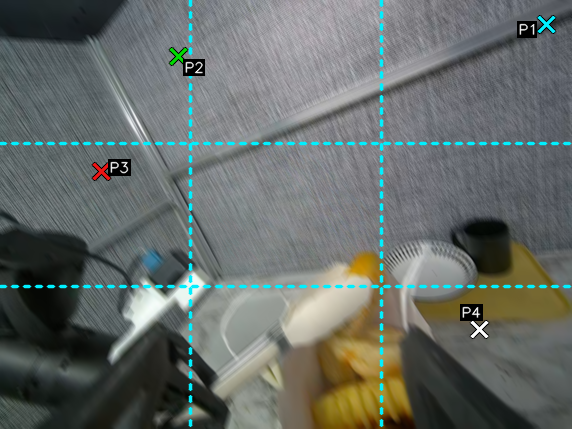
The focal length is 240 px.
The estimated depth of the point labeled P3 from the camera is 31 inches.
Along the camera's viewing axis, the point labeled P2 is 29 inches out.
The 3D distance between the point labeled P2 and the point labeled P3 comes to 17 inches.
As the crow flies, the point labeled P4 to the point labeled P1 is 22 inches.
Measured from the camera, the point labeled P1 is 17 inches away.
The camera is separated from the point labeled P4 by 19 inches.
